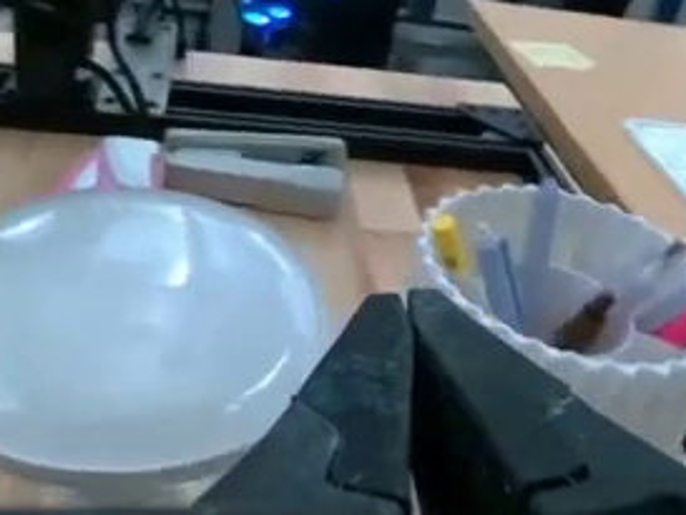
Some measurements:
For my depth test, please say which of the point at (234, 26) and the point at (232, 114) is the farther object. The point at (234, 26).
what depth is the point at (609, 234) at 34.3 cm.
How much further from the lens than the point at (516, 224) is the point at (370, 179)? 25.5 cm.
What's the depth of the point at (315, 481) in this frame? 6.1 cm.
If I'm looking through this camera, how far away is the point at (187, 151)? 53.2 cm.
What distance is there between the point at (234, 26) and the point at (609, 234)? 196.8 cm.
